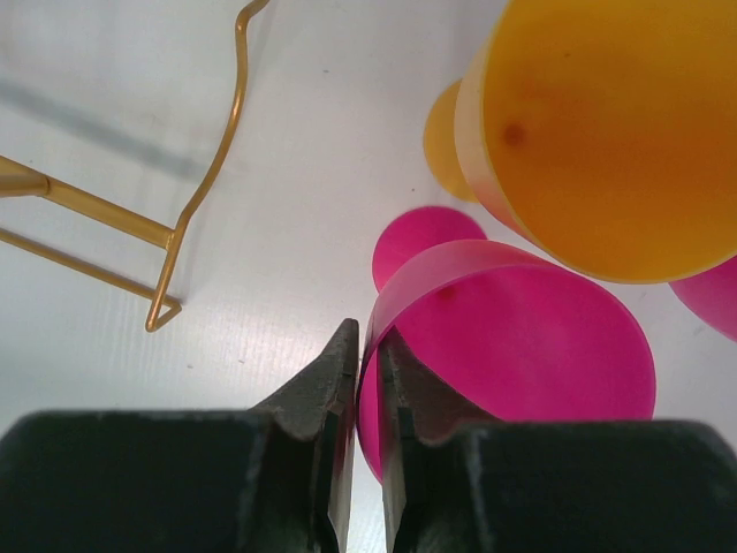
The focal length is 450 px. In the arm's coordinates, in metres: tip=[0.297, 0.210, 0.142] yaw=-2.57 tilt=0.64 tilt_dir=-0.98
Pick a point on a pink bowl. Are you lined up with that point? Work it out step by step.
Pink bowl: at (521, 333)
Spot straight below the gripper: (371, 248)
Gap right in the image: about 0.059 m
Gap up in the image: about -0.010 m
Image right, in the arm's axes = (cos(yaw), sin(yaw)) = (cos(-2.57), sin(-2.57)) = (-0.841, -0.541)
Image up, in the arm's axes = (-sin(yaw), cos(yaw)) = (0.541, -0.841)
Move = gap right * image right + gap up * image up = 0.059 * (-0.841, -0.541) + (-0.010) * (0.541, -0.841) = (-0.055, -0.024) m
New position = tip + move = (0.297, 0.210) + (-0.055, -0.024) = (0.242, 0.186) m
Distance to move = sqrt((-0.055)^2 + (-0.024)^2) = 0.060 m
Lined up (within 0.02 m)? 0.060 >= 0.02, so no
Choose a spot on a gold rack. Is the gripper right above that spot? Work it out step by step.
Gold rack: at (19, 179)
Spot straight below the gripper: (371, 248)
Gap right in the image: about -0.167 m
Gap up in the image: about 0.046 m
Image right, in the arm's axes = (cos(yaw), sin(yaw)) = (cos(-2.57), sin(-2.57)) = (-0.841, -0.541)
Image up, in the arm's axes = (-sin(yaw), cos(yaw)) = (0.541, -0.841)
Move = gap right * image right + gap up * image up = -0.167 * (-0.841, -0.541) + 0.046 * (0.541, -0.841) = (0.165, 0.052) m
New position = tip + move = (0.297, 0.210) + (0.165, 0.052) = (0.462, 0.262) m
Distance to move = sqrt(0.165^2 + 0.052^2) = 0.173 m
Lined up (within 0.02 m)? 0.173 >= 0.02, so no
